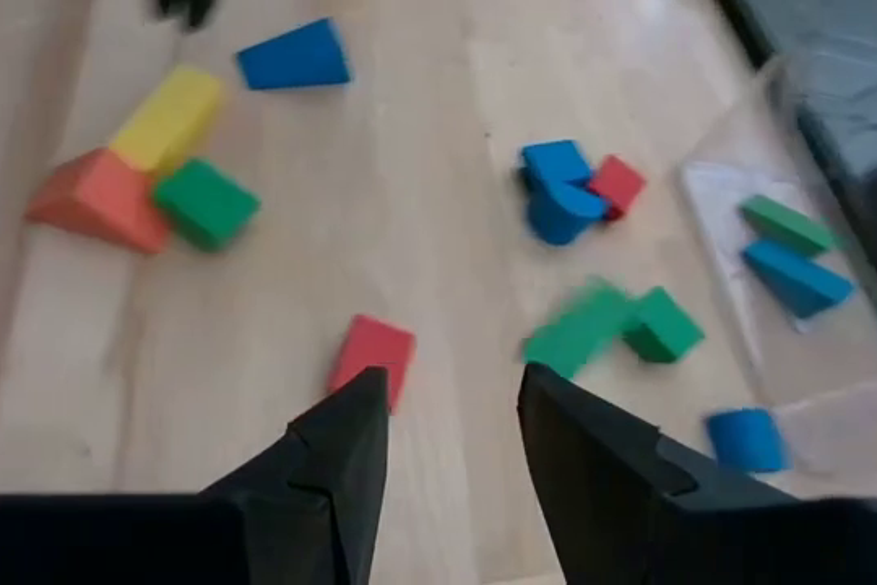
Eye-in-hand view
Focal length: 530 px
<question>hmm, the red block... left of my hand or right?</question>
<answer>Left!</answer>
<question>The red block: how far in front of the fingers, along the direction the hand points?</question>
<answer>About 0.110 m, forward only.</answer>
